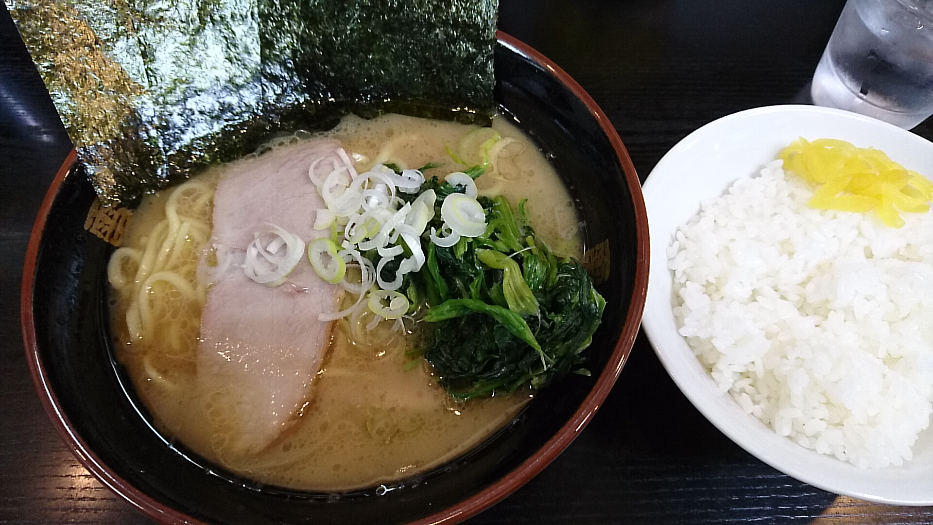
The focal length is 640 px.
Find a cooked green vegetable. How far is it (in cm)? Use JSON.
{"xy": [503, 304], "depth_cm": 19.8}
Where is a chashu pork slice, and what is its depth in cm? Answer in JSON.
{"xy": [262, 316], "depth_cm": 22.2}
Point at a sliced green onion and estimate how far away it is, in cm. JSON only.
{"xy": [272, 256], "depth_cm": 23.0}
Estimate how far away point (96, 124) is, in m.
0.214
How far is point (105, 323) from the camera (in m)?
0.217
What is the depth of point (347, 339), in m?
0.223
